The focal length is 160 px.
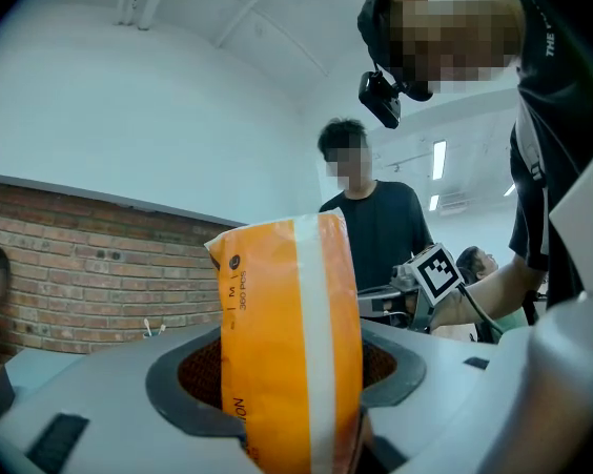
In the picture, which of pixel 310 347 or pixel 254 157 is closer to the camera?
pixel 310 347

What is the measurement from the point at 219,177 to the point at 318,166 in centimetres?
76.4

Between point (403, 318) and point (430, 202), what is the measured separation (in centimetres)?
467.1

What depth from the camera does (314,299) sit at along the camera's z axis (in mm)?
77

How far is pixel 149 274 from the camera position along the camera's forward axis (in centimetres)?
55.1

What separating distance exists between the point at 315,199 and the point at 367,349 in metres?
1.133

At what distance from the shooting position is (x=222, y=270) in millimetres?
91

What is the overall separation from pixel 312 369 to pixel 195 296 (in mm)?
855

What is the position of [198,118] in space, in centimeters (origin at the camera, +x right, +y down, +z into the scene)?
(-55.9, -69.7, 70.2)

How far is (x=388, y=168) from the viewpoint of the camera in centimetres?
287.9

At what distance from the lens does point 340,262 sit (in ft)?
0.281

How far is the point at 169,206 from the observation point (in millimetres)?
569

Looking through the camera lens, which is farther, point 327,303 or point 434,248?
point 434,248

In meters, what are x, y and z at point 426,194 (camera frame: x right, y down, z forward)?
(3.340, -1.090, 3.419)

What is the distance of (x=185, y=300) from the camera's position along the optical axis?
0.653 m

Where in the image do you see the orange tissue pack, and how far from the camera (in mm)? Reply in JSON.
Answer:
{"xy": [289, 359], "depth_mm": 66}

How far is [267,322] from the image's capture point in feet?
0.244

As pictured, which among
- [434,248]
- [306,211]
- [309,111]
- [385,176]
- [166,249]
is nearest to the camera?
[434,248]
